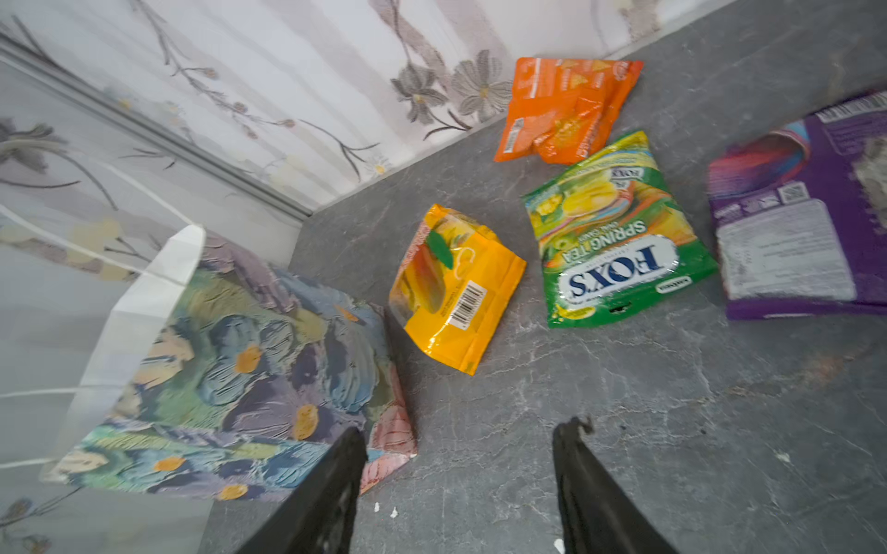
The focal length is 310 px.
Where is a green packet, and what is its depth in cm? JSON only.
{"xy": [623, 252], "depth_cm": 26.9}
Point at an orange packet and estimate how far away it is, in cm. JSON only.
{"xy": [460, 273], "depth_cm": 33.8}
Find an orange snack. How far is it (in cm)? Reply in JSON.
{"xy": [568, 95], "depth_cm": 35.5}
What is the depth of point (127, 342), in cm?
31.4
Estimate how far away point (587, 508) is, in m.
0.076
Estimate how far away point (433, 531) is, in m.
0.316
